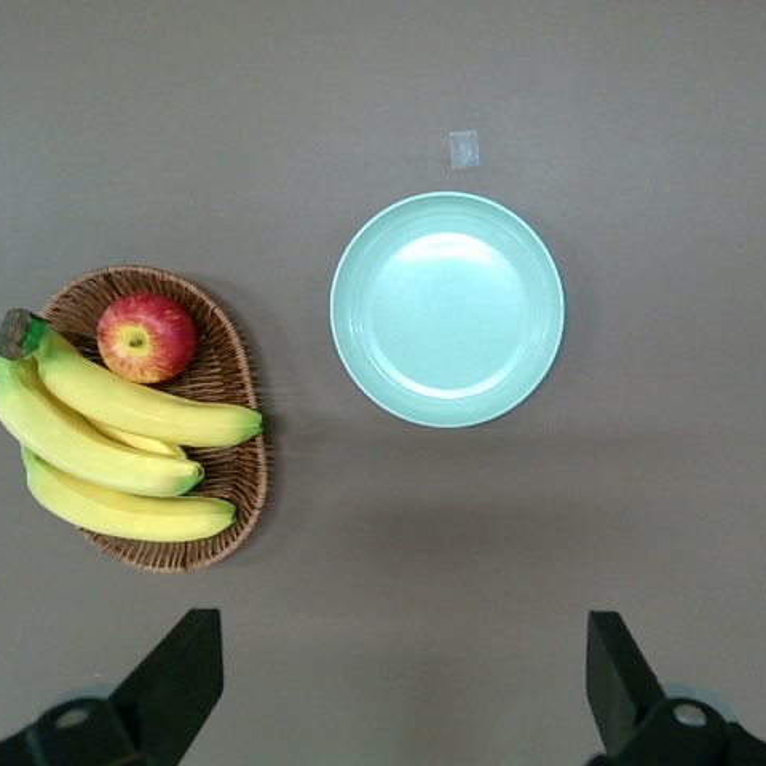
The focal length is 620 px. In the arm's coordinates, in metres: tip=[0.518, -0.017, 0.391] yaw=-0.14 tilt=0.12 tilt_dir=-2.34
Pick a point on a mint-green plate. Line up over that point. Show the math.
Mint-green plate: at (446, 294)
Spot straight below the gripper: (466, 377)
Offset right in the picture ≈ -0.017 m
Offset up in the picture ≈ 0.073 m
Picture right, in the arm's axes = (cos(yaw), sin(yaw)) = (cos(-0.14), sin(-0.14)) = (0.990, -0.140)
Picture up, in the arm's axes = (-sin(yaw), cos(yaw)) = (0.140, 0.990)
Move = offset right * picture right + offset up * picture up = -0.017 * (0.990, -0.140) + 0.073 * (0.140, 0.990) = (-0.007, 0.075) m
Target = tip + move = (0.518, -0.017) + (-0.007, 0.075) = (0.511, 0.058) m
Distance to move = sqrt((-0.007)^2 + 0.075^2) = 0.075 m
Lined up before moving (within 0.02 m)? 0.075 >= 0.02, so no
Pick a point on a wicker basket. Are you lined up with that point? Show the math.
Wicker basket: at (219, 375)
Spot straight below the gripper: (466, 377)
Offset right in the picture ≈ -0.225 m
Offset up in the picture ≈ 0.003 m
Picture right, in the arm's axes = (cos(yaw), sin(yaw)) = (cos(-0.14), sin(-0.14)) = (0.990, -0.140)
Picture up, in the arm's axes = (-sin(yaw), cos(yaw)) = (0.140, 0.990)
Move = offset right * picture right + offset up * picture up = -0.225 * (0.990, -0.140) + 0.003 * (0.140, 0.990) = (-0.222, 0.034) m
Target = tip + move = (0.518, -0.017) + (-0.222, 0.034) = (0.296, 0.017) m
Distance to move = sqrt((-0.222)^2 + 0.034^2) = 0.225 m
Lined up (within 0.02 m)? 0.225 >= 0.02, so no
